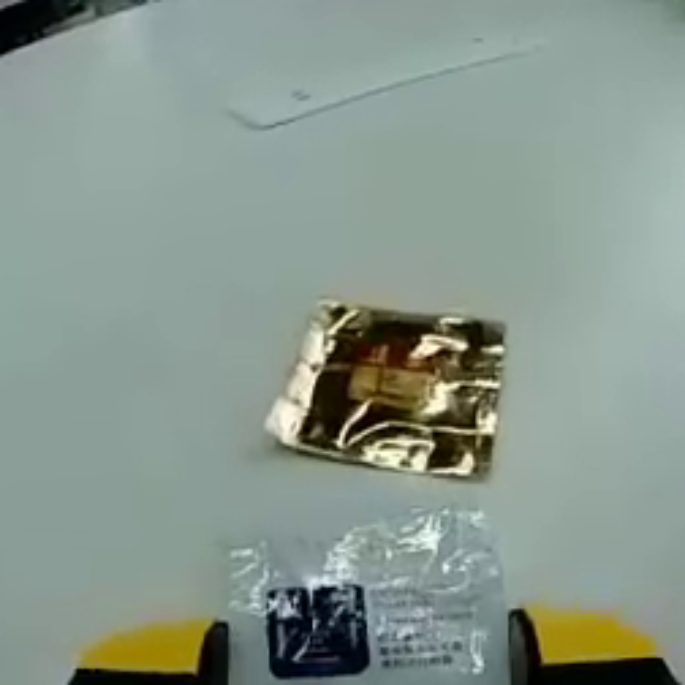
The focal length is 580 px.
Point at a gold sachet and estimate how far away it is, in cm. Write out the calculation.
Pixel: (395, 392)
Edges: (291, 377), (496, 401)
Size in the image = sqrt((496 - 291)^2 + (401 - 377)^2) = 206 px
Actual size: about 6.2 cm
Distance from the camera = focal length * actual size / size in the image = 580 * 6.2 / 206 = 17.5 cm
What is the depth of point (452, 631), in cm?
12.0
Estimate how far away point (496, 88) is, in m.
0.352
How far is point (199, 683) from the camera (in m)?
0.077
